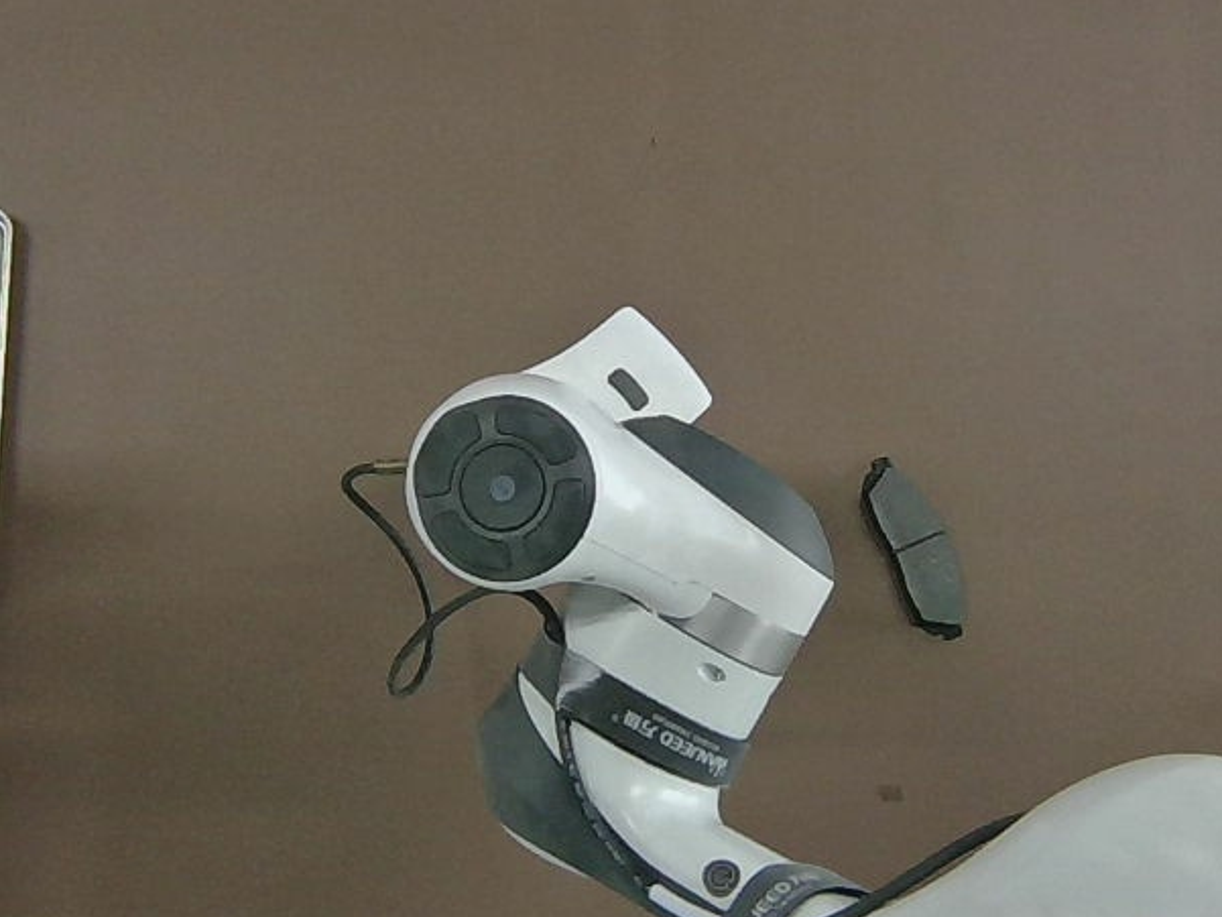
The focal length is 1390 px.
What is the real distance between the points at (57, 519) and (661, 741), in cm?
48.6
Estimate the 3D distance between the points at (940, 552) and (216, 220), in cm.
50.4
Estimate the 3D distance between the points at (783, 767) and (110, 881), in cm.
41.1
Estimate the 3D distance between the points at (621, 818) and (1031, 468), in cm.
43.9
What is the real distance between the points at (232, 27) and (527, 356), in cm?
29.1
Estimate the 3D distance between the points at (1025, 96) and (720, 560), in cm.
49.9
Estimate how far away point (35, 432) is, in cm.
86.2
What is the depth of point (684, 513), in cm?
54.1
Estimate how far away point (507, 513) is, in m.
0.517
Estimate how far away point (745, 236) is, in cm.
89.5
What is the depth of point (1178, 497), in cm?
88.0
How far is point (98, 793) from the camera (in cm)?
84.6
